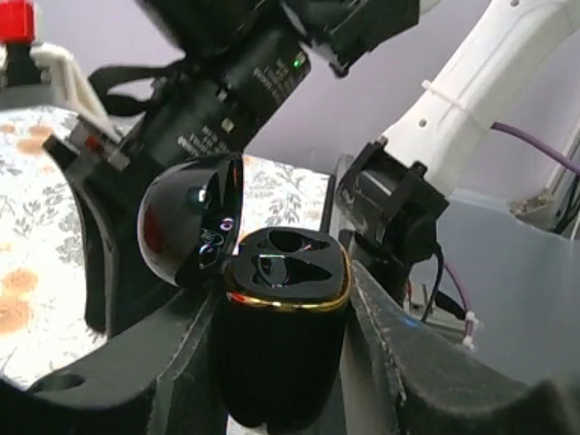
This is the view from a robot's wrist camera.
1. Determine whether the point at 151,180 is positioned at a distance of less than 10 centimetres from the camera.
no
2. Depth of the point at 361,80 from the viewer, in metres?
0.771 metres
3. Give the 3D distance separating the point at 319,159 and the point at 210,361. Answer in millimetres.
748 millimetres
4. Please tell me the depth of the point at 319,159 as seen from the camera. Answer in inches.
33.0 inches
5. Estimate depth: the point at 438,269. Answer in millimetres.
595 millimetres
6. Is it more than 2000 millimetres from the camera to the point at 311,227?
no
